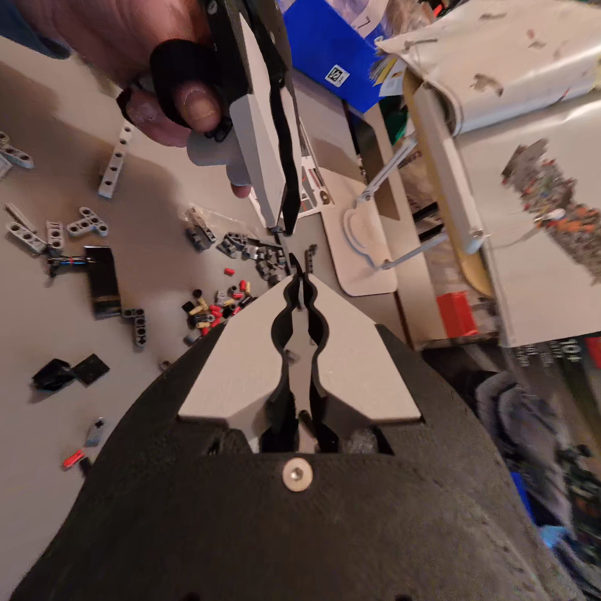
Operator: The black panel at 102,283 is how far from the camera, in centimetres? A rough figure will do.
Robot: 19 cm
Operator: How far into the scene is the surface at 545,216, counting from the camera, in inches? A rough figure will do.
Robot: 11 in
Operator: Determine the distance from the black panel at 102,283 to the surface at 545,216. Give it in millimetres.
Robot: 428 mm
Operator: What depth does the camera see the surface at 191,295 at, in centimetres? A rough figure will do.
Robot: 24 cm
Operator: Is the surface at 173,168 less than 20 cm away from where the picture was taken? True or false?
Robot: false
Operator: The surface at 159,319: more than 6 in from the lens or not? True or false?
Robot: true
